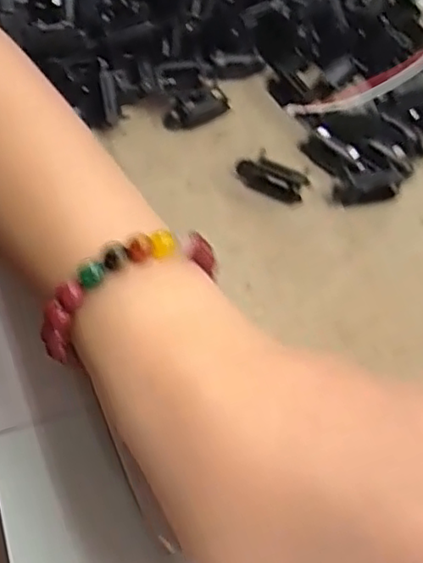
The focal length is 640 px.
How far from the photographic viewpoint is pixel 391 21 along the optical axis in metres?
0.36

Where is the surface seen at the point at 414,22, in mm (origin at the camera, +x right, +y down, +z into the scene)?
(115, -150, 374)

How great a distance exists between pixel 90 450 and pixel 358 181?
18.3 cm

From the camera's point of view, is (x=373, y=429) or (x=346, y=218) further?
(x=346, y=218)

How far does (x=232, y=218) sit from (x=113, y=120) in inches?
3.11

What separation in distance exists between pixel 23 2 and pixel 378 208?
8.59 inches

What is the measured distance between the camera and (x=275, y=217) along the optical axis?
328 millimetres

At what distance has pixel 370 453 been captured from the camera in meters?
0.15

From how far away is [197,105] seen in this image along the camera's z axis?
33.5cm

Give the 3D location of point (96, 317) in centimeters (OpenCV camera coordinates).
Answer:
(-3.2, 0.9, 17.3)

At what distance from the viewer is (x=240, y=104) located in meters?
0.35

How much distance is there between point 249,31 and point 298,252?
0.13 m

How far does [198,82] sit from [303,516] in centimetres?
24.0

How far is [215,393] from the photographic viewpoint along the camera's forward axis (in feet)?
0.53

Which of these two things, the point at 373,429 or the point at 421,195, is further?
the point at 421,195

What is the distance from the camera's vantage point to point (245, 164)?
1.064 ft

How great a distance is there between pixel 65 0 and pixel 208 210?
5.70 inches

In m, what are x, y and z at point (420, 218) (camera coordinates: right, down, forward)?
(0.103, -0.035, 0.345)

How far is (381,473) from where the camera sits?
146 mm

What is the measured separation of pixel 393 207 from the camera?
13.54 inches
